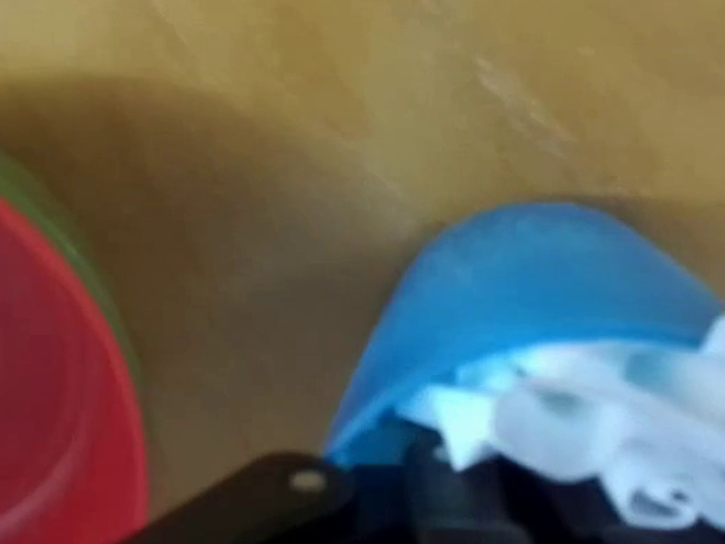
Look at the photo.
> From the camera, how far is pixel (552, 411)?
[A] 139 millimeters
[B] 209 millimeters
A
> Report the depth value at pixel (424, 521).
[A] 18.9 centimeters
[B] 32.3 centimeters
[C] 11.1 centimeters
C
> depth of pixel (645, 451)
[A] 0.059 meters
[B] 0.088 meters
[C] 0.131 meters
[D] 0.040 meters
C
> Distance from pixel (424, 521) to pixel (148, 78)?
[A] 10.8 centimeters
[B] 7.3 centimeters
A
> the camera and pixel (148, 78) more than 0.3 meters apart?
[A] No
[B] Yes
A
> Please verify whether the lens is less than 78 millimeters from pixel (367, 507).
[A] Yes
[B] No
B
